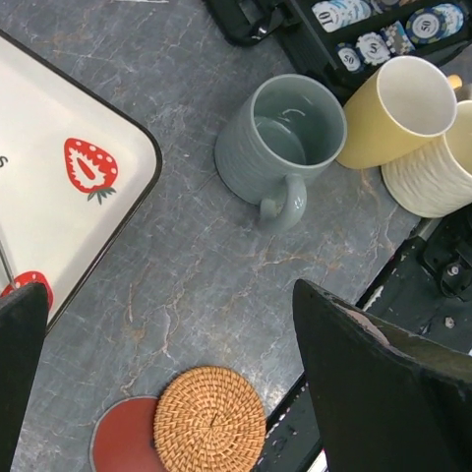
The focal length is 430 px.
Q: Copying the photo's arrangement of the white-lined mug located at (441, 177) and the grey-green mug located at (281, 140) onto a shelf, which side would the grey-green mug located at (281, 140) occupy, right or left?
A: Left.
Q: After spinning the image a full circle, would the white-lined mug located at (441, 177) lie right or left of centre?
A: Right.
